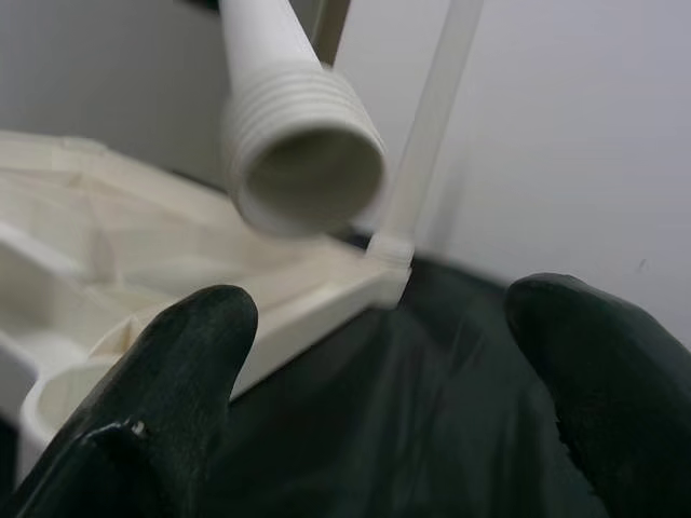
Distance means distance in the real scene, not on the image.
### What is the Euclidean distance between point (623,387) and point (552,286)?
They're about 2.5 cm apart.

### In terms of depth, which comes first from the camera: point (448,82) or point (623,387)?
Point (623,387) is the nearer one.

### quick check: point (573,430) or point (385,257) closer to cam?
Point (573,430) is closer.

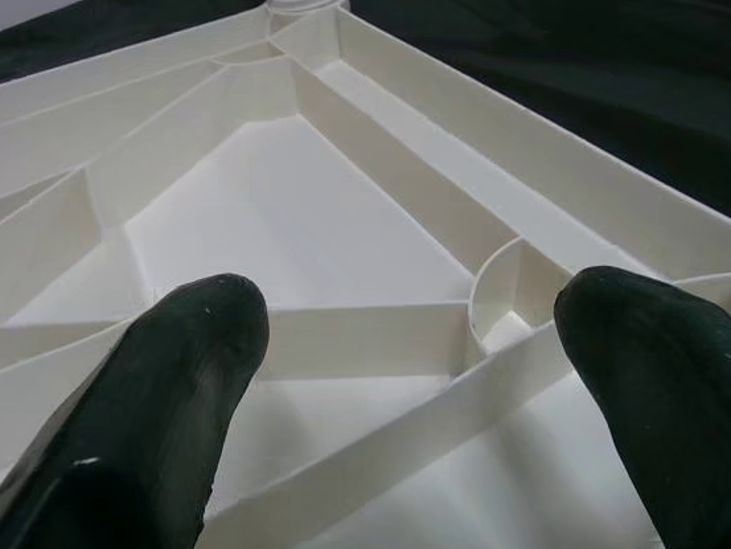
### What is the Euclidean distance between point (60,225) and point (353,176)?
They're about 13.0 cm apart.

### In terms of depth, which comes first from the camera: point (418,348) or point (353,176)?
Point (418,348) is the nearer one.

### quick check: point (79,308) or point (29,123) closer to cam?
Point (79,308) is closer.

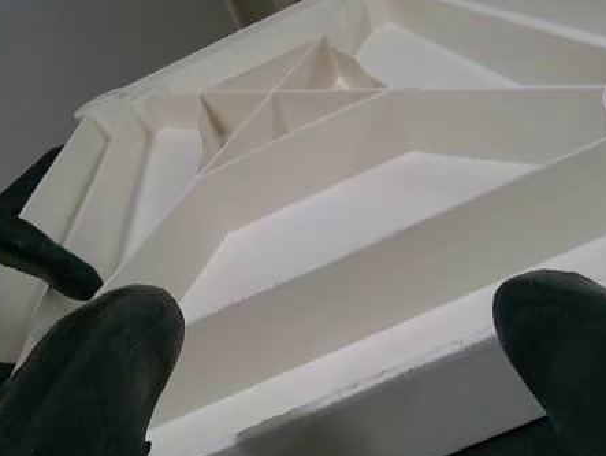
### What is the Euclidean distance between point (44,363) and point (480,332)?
They're about 9.2 cm apart.

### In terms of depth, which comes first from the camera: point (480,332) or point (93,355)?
Point (93,355) is the nearer one.

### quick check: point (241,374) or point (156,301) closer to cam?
Point (156,301) is closer.

